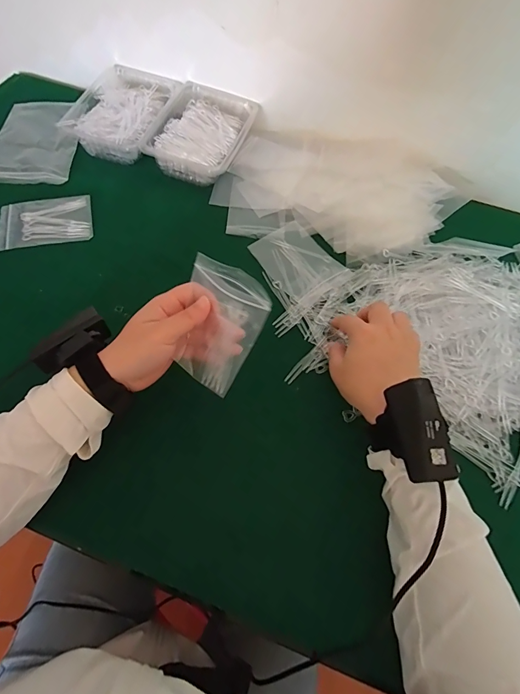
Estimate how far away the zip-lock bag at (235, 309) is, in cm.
33.3
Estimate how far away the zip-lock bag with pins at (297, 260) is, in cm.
47.8
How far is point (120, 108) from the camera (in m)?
0.550
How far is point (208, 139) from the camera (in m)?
0.535
